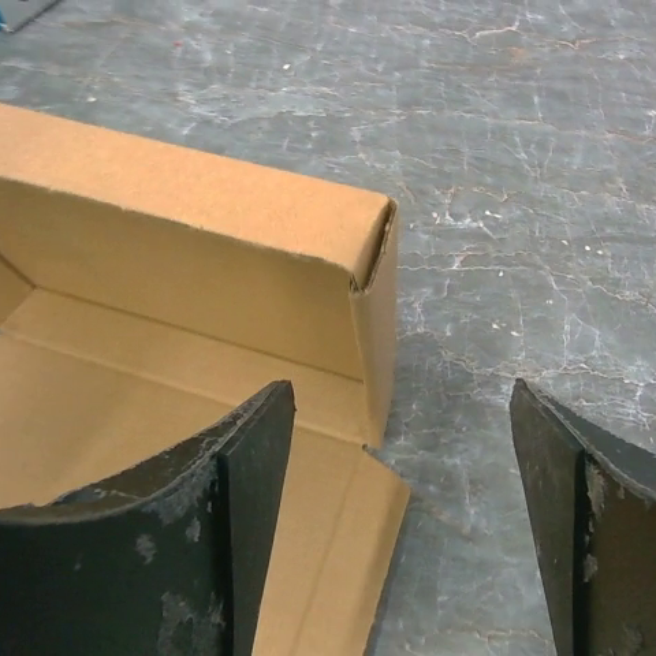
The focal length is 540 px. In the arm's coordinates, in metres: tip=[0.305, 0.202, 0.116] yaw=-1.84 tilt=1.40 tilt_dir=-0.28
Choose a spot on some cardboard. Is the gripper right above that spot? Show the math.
Cardboard: at (157, 280)
Where the gripper would land: (391, 482)
Gap right in the image ≈ -0.097 m
Gap up in the image ≈ 0.069 m
Image right, in the arm's axes = (cos(yaw), sin(yaw)) = (cos(-1.84), sin(-1.84)) = (-0.266, -0.964)
Image up, in the arm's axes = (-sin(yaw), cos(yaw)) = (0.964, -0.266)
Move = gap right × image right + gap up × image up = -0.097 × (-0.266, -0.964) + 0.069 × (0.964, -0.266) = (0.092, 0.075) m
New position = tip + move = (0.305, 0.202) + (0.092, 0.075) = (0.397, 0.277) m
Length of the move = √(0.092² + 0.075²) = 0.119 m
Lined up (within 0.02 m)? 0.119 ≥ 0.02, so no
